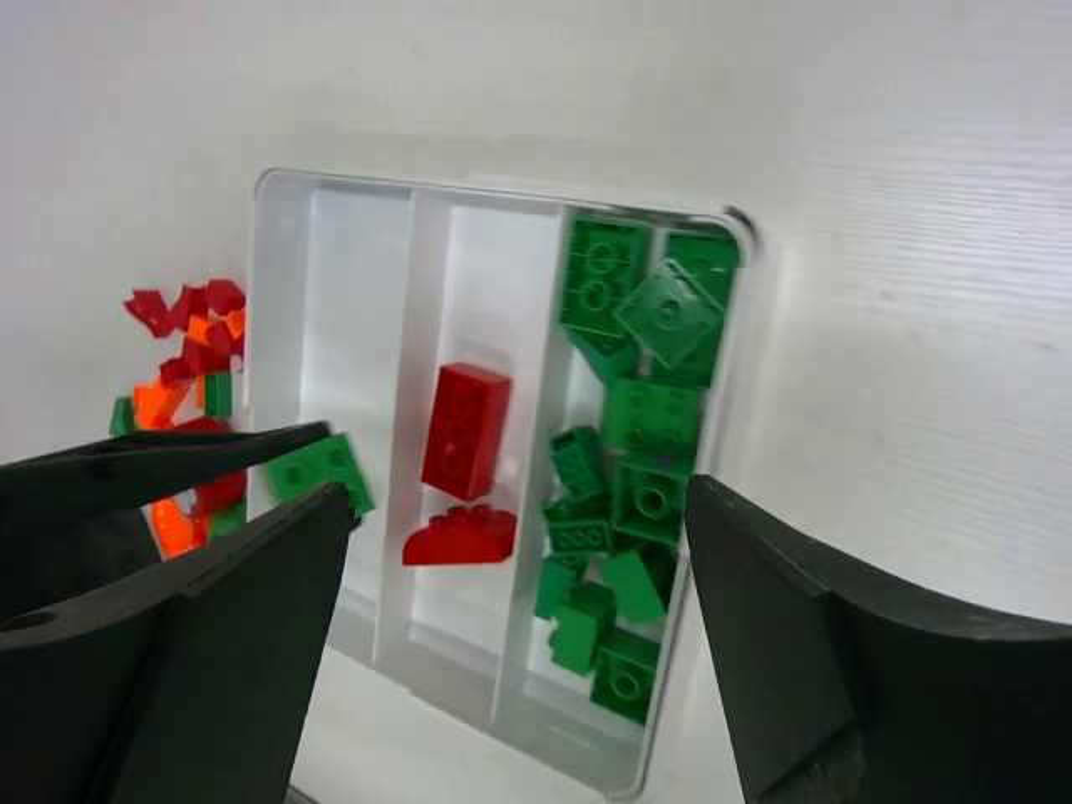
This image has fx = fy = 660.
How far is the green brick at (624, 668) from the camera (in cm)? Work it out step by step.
True size: about 3.7 cm
Opposite edges: (615, 712), (632, 635)
Size in the image = sqrt((632 - 615)^2 + (712 - 635)^2) = 79 px
Depth = focal length * true size / size in the image = 660 * 3.7 / 79 = 30.9 cm
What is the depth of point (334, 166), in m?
0.381
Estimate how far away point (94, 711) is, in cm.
6.5
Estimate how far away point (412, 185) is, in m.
0.309
